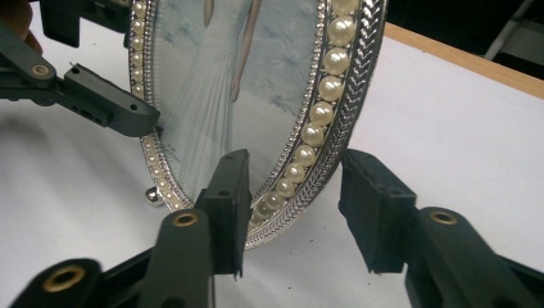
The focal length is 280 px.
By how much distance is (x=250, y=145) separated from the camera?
0.103m

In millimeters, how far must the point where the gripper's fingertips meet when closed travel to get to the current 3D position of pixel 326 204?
80

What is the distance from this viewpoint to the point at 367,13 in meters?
0.067

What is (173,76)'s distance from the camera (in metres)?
0.148

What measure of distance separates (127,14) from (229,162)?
12.1 cm

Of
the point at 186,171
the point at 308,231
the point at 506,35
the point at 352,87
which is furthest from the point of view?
the point at 506,35

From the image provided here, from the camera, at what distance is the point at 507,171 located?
21.5cm

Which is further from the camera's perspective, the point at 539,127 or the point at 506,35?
the point at 506,35

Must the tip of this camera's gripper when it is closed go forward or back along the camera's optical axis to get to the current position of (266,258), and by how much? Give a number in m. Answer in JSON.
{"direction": "forward", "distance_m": 0.044}

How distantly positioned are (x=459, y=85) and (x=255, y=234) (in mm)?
300

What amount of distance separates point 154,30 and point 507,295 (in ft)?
0.562

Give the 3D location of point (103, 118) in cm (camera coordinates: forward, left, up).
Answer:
(13.1, 7.9, 1.7)

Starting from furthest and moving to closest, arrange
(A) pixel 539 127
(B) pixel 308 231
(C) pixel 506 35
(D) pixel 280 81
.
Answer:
(C) pixel 506 35, (A) pixel 539 127, (B) pixel 308 231, (D) pixel 280 81

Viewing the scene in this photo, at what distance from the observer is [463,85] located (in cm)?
29.5

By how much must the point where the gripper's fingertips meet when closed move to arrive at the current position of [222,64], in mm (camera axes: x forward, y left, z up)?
(13, 31, 47)

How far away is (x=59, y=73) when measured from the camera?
26.1cm

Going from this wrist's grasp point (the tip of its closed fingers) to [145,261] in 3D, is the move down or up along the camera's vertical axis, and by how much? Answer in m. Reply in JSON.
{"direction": "down", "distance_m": 0.019}

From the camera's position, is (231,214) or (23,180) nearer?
(231,214)

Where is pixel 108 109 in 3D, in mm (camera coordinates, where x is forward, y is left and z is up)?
(131, 77, 21)

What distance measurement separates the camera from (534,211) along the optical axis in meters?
0.191

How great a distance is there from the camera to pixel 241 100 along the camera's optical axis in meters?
0.122

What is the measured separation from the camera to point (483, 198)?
0.195 m

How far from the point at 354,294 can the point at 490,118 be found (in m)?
0.225

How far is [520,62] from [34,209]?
5.981 ft

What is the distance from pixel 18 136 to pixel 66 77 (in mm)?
129

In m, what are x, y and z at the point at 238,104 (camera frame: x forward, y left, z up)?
(0.123, 0.015, 0.022)

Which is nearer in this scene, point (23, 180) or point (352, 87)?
point (352, 87)
